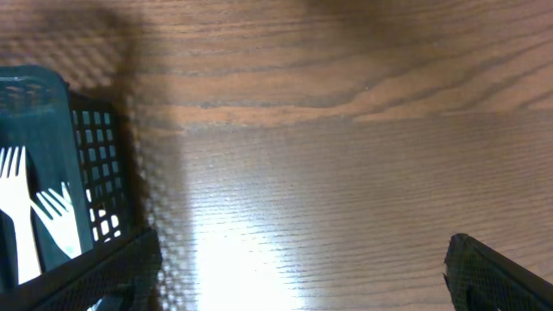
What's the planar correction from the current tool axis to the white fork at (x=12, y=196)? 22.5 cm left / 7.5 cm down
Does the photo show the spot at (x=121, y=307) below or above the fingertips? below
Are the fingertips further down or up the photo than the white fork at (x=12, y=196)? down
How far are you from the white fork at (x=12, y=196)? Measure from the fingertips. 27.3 cm
